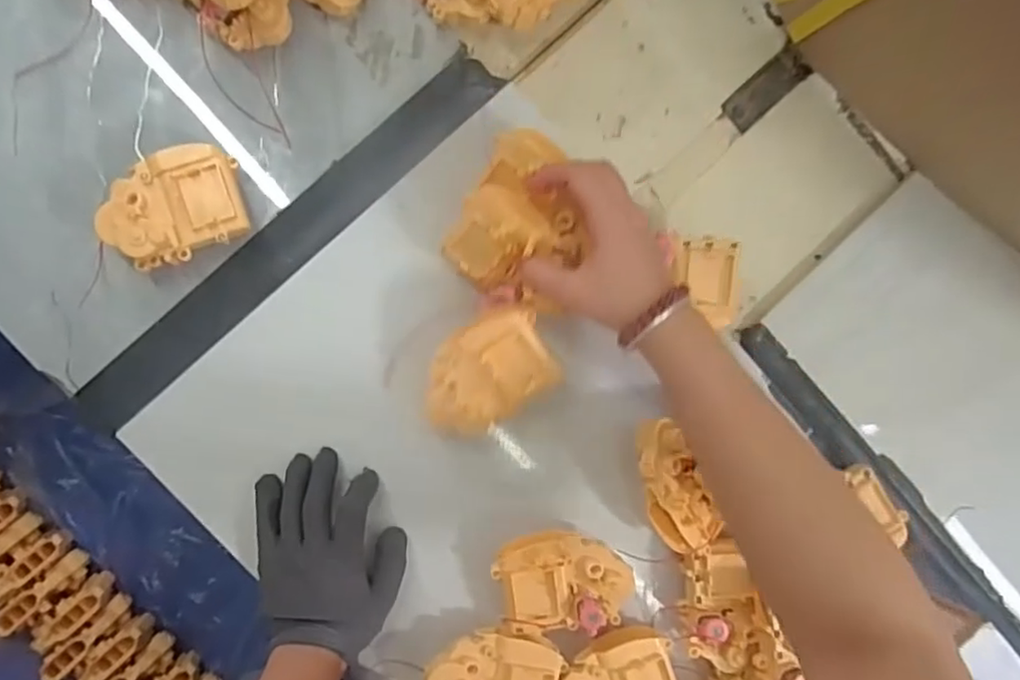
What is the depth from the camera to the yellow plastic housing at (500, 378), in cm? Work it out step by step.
Edges: (426, 414), (540, 335)
Physical span across the line of sight ≈ 10.1 cm
Apparent span = √((540 − 426)² + (414 − 335)²) = 139 px
Focal length ≈ 640 px
Depth = focal length × physical span ÷ apparent span = 640 × 10.1 ÷ 139 = 46.5 cm
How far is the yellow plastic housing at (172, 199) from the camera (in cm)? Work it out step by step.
Edges: (94, 230), (237, 165)
Physical span across the line of sight ≈ 11.3 cm
Apparent span = √((237 − 94)² + (230 − 165)²) = 157 px
Depth = focal length × physical span ÷ apparent span = 640 × 11.3 ÷ 157 = 46.1 cm
